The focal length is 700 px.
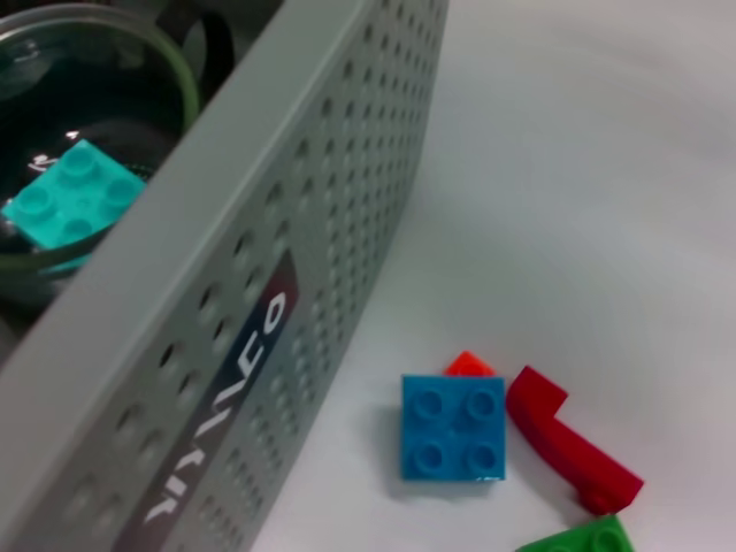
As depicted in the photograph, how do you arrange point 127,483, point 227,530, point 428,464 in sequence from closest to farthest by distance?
point 127,483 < point 227,530 < point 428,464

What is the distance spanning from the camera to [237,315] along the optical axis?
115 millimetres

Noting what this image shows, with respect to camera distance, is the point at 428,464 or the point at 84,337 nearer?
the point at 84,337

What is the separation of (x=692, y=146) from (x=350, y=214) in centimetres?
18.5

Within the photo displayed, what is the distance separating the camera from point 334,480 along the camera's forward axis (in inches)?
8.53

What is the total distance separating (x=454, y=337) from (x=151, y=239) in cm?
17.6

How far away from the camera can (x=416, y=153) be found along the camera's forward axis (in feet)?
0.80

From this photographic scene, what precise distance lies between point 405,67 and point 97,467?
121 mm

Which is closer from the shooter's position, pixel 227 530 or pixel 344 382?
pixel 227 530

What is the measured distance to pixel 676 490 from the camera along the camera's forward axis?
21.7cm

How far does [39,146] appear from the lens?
0.20 metres

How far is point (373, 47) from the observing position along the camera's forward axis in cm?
13.6

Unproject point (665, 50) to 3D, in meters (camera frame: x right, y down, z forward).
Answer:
(0.134, -0.102, 0.311)

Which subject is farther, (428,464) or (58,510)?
(428,464)

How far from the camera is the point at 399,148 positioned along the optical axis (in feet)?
0.66

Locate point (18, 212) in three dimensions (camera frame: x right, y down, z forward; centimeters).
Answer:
(-9.2, -1.9, 19.0)

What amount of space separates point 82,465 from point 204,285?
1.09 inches

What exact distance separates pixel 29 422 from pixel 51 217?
0.14m

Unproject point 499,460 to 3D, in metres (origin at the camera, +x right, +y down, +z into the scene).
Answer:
(0.041, 0.053, 0.208)

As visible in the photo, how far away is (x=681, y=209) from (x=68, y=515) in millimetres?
247

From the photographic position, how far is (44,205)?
19.1 centimetres

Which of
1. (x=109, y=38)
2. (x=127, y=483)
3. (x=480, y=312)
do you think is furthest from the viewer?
(x=480, y=312)

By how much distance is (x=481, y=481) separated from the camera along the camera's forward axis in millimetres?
217
